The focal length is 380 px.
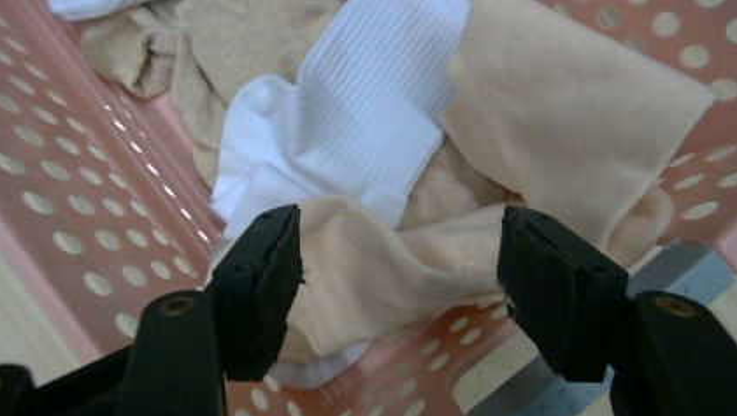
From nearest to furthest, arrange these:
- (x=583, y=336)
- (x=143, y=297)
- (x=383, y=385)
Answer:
(x=583, y=336), (x=143, y=297), (x=383, y=385)

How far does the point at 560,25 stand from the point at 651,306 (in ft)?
0.316

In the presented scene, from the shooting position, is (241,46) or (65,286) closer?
(65,286)

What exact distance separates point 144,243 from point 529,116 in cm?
14.8

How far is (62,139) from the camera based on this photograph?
143 mm

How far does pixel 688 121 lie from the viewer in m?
0.099

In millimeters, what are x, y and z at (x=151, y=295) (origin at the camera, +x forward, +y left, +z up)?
(127, 73, -29)

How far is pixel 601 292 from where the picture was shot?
0.065 meters

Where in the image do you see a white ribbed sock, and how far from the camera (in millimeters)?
(365, 111), 165 millimeters

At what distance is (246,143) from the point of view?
0.158 m

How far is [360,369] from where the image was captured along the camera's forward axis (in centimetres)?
17.3

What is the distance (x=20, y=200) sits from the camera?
4.16 inches

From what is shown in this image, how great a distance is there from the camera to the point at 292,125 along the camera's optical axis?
0.472ft

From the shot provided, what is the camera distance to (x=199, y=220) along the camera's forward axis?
6.92 inches

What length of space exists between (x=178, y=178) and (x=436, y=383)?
0.142 metres

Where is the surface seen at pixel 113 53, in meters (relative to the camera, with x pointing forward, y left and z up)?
(0.171, 0.115, 0.070)

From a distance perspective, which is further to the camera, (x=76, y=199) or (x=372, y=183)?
(x=372, y=183)

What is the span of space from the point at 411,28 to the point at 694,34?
4.01 inches

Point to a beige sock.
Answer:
[392,279]
